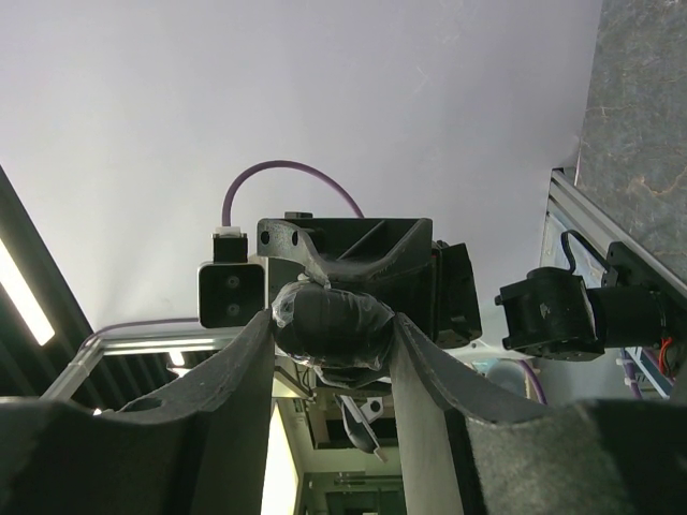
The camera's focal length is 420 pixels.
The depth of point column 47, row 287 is 1987 mm.
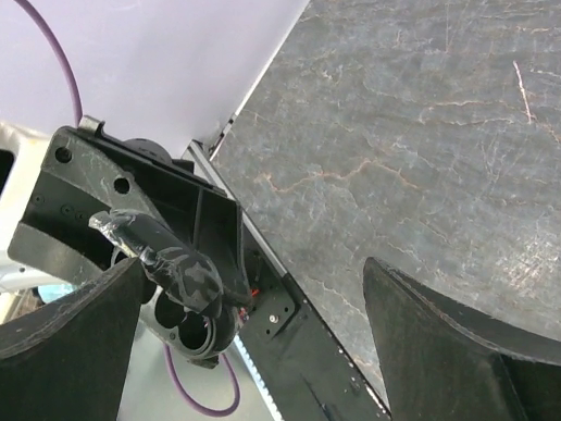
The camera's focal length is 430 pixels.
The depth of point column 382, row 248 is 468 mm.
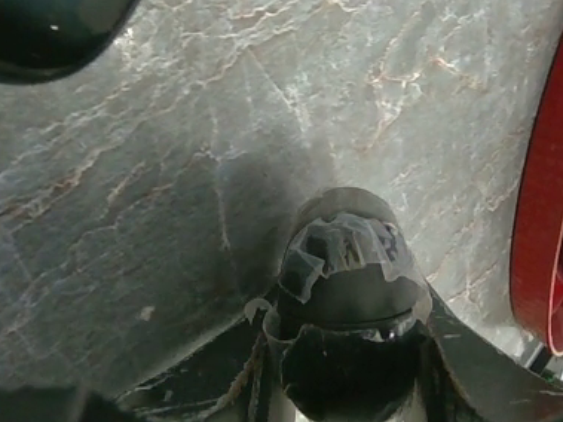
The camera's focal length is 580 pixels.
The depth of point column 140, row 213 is 112 mm.
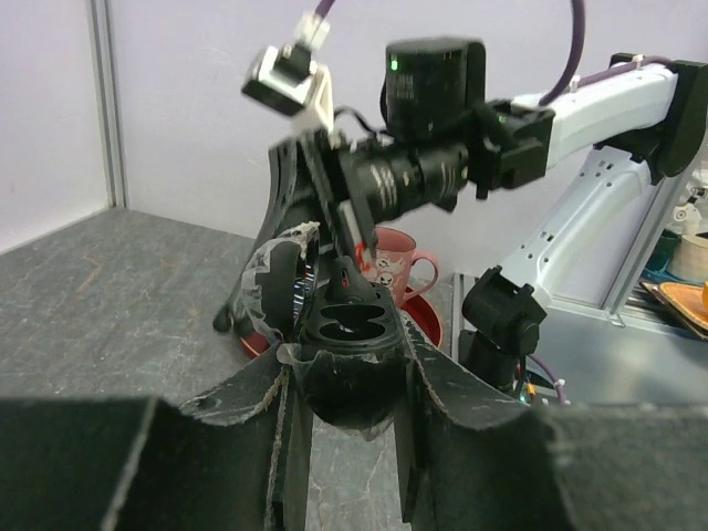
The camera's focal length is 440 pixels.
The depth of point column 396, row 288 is 639 mm.
